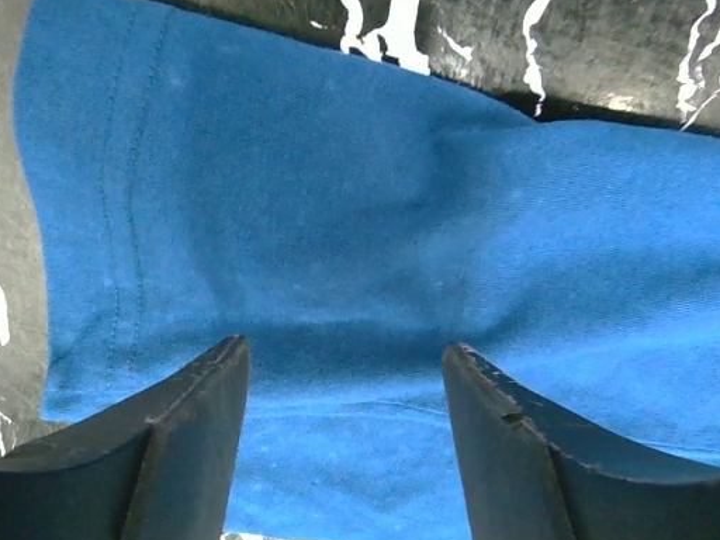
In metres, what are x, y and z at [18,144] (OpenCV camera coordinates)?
(-0.081, -0.030, 0.128)

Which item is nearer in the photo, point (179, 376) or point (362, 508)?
point (179, 376)

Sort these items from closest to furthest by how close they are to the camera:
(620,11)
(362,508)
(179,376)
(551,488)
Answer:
(551,488) → (179,376) → (620,11) → (362,508)

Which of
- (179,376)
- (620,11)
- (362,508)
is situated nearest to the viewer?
(179,376)

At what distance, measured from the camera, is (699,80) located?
0.15 metres

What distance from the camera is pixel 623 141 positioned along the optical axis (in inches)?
5.56

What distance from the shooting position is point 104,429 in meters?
0.08

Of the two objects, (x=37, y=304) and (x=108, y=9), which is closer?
(x=108, y=9)

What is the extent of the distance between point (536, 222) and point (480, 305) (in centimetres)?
2.9

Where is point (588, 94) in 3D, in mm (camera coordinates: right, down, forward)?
(61, -47, 148)

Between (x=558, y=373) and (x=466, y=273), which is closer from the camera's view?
(x=466, y=273)

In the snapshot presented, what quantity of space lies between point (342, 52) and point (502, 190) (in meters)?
0.05

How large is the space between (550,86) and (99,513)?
14.0 cm

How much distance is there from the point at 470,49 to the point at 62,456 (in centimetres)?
12.6

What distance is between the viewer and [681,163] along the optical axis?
145 millimetres

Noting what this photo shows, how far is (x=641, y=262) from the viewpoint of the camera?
15.8 centimetres

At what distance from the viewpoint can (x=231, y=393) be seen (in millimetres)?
126

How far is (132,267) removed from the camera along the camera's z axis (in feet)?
0.49

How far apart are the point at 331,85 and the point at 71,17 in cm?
6.0

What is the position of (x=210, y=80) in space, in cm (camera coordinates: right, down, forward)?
(-3.6, -4.5, 13.2)

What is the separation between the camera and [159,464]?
0.08 metres

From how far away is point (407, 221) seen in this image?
5.89 inches

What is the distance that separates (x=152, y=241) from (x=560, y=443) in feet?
0.37
